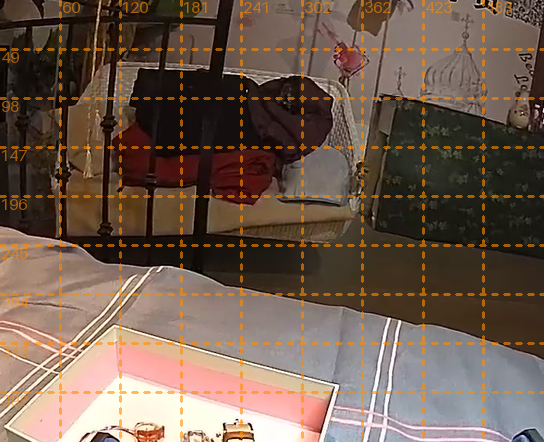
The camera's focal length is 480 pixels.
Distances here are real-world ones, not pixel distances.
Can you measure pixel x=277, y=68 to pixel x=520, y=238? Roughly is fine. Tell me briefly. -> Estimated: 1.7 metres.
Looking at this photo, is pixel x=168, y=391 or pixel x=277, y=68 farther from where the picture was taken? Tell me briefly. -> Probably pixel x=277, y=68.
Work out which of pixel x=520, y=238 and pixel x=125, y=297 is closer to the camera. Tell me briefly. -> pixel x=125, y=297
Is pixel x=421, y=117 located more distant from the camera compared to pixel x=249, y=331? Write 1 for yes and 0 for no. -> 1
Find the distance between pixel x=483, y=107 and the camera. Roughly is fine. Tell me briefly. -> It's about 2.8 metres away.
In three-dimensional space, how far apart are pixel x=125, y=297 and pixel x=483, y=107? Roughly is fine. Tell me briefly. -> Close to 2.8 metres.
